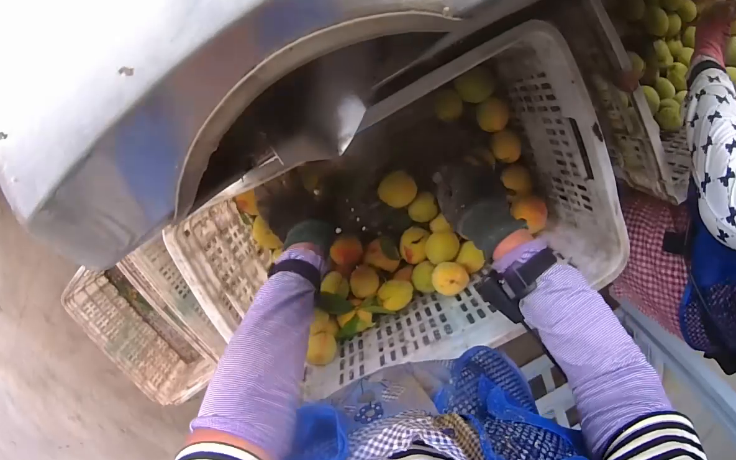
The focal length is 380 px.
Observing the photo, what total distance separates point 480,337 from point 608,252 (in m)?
0.224

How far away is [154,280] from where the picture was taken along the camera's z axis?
37.34 inches

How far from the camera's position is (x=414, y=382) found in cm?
38.9

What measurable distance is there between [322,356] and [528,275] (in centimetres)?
35.7

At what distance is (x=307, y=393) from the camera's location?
538mm

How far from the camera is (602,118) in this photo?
515 millimetres

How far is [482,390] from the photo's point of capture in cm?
37.3

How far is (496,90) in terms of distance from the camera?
0.577 metres

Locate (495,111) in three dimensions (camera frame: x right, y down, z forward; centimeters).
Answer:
(21.9, -19.7, 59.7)

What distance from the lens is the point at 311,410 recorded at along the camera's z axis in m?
0.346

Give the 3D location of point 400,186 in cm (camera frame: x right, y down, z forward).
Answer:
(5.4, -7.1, 62.9)

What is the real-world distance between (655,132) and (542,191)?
0.245 m

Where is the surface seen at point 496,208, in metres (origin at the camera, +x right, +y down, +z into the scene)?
(0.147, -0.023, 0.418)

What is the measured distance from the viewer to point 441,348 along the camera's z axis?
0.496 meters

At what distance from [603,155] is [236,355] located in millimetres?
470

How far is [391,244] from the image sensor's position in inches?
26.02
